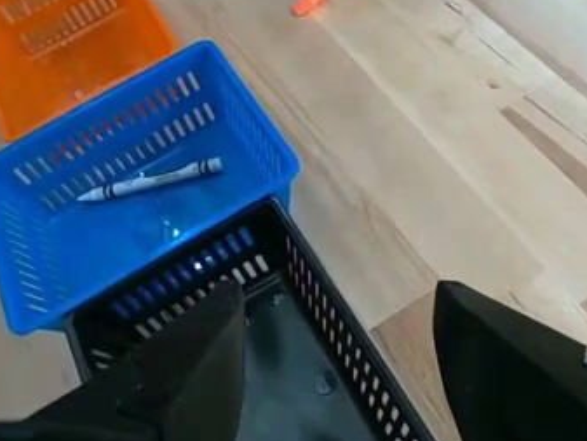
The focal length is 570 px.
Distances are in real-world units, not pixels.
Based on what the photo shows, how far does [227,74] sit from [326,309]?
136 mm

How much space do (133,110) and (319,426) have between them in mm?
200

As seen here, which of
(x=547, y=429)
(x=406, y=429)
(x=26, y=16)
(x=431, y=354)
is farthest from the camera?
(x=26, y=16)

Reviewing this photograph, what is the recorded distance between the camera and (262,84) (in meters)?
0.38

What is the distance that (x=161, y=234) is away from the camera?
0.33 m

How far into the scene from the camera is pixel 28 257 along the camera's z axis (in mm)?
301

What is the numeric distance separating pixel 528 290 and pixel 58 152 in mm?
264

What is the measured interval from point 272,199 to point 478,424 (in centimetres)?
18.7

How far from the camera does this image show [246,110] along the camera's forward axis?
0.973ft

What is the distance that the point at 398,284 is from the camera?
0.29 metres

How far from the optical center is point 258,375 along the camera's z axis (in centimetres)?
28.1

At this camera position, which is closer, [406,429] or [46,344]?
[406,429]

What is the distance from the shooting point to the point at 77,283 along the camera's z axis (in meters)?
0.33

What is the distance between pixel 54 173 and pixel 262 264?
13.8 cm

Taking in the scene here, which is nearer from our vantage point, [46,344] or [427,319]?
[427,319]

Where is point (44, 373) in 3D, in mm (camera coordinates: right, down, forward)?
(-134, 82, 305)

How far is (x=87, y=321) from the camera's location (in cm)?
26.2

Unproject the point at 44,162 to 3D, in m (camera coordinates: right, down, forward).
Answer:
(-0.143, -0.033, 0.322)

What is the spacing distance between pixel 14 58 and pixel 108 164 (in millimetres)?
137

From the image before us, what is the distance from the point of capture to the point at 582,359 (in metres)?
0.07

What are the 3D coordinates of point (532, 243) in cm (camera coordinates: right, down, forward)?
(12.2, 1.1, 28.7)

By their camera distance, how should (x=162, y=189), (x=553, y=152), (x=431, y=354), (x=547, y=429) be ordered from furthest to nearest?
(x=162, y=189)
(x=553, y=152)
(x=431, y=354)
(x=547, y=429)
